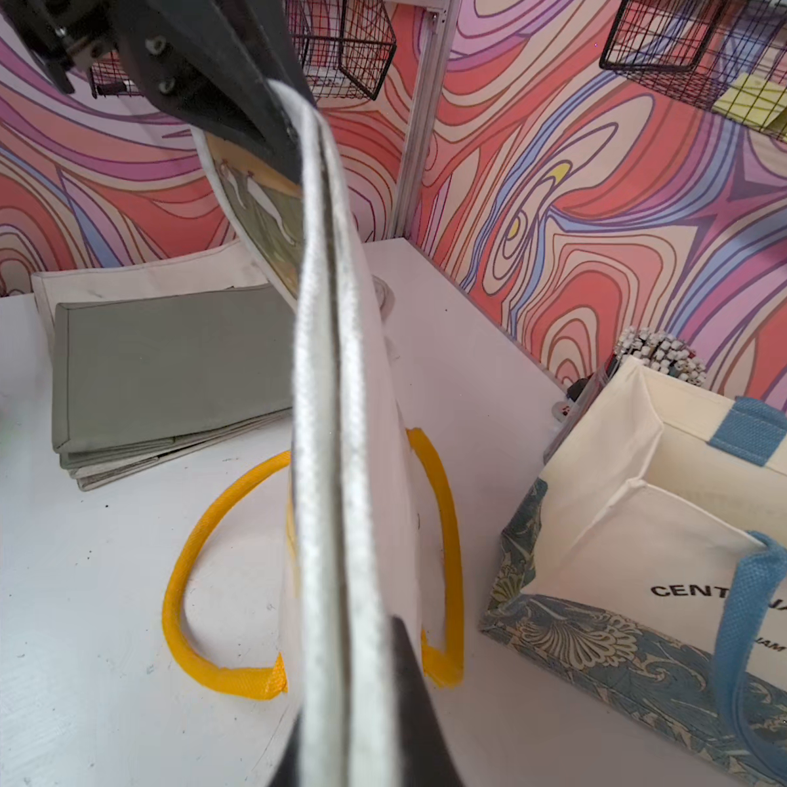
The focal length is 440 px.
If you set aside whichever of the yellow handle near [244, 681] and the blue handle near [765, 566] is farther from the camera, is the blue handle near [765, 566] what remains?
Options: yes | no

yes

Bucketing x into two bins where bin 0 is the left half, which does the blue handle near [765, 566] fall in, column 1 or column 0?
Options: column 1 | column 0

column 1

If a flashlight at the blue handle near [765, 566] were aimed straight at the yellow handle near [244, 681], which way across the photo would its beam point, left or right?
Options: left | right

left

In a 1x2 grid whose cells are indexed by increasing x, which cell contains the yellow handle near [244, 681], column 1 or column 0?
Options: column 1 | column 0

column 0

